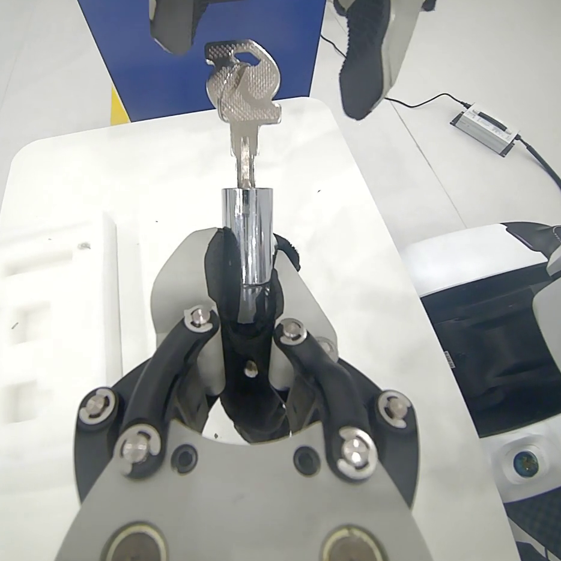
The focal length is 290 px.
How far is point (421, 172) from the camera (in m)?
1.227
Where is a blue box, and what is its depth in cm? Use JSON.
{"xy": [156, 83], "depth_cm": 54.1}
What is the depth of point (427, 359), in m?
0.346
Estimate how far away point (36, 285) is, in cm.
36.6
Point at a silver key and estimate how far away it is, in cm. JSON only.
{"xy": [241, 90], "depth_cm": 11.6}
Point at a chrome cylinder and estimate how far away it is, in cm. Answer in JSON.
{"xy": [247, 209], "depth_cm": 10.8}
